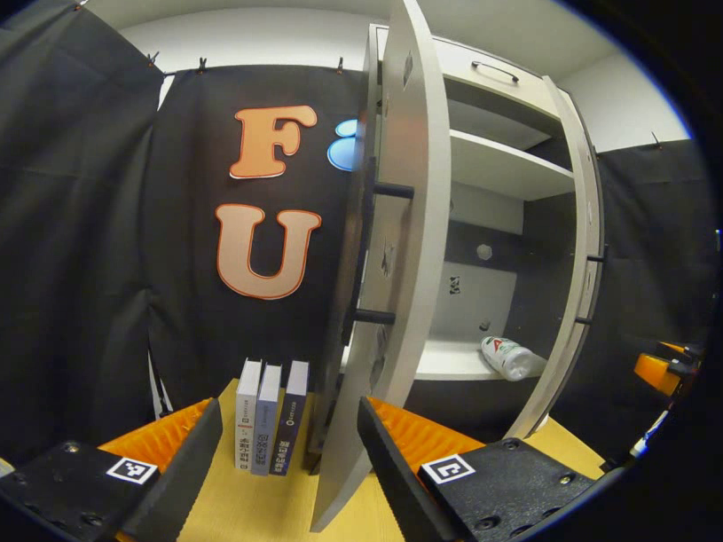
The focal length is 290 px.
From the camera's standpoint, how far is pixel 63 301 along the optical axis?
0.423 meters

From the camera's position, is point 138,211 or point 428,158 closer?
point 428,158

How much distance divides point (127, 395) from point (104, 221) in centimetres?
68.8

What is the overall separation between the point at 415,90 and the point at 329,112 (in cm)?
87.4

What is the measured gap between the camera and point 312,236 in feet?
2.946

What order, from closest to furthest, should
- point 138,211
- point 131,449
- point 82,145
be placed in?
point 131,449
point 82,145
point 138,211

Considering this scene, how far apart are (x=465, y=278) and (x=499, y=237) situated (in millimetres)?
174

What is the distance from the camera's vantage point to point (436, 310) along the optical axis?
0.752 meters

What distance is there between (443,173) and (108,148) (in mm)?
951

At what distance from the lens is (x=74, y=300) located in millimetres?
463

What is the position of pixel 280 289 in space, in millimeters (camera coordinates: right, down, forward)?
(-264, 71, 904)

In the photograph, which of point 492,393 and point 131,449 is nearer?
point 131,449

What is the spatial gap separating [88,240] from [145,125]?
53.2cm

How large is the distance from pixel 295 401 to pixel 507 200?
2.632 ft

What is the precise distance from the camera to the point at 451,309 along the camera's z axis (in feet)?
2.477

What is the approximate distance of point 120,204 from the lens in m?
0.623

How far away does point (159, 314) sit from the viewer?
2.592 ft

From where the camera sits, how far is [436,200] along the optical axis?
0.163 meters

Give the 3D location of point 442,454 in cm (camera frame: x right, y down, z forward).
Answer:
(3.8, 8.1, 8.8)

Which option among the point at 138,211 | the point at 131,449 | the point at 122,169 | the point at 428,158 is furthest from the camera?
the point at 138,211

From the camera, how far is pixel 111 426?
53.2 cm

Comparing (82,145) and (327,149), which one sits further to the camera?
(327,149)

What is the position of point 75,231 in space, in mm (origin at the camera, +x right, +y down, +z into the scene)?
(-748, -126, 460)
